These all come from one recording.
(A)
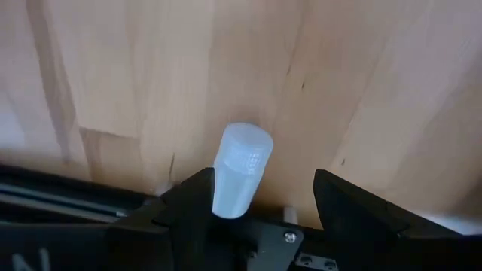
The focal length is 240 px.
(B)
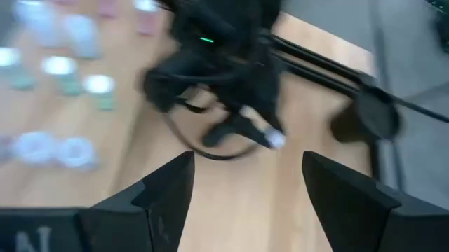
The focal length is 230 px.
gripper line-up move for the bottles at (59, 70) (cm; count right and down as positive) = -22.0, -2.3
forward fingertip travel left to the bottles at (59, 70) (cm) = 18.8
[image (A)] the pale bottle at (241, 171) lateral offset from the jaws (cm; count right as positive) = -1.1
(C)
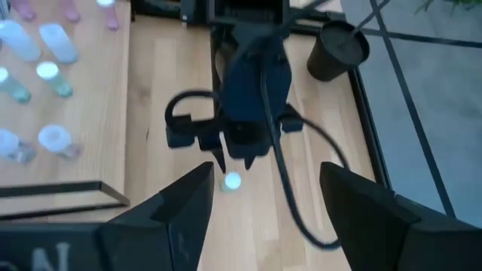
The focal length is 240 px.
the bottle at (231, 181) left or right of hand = left
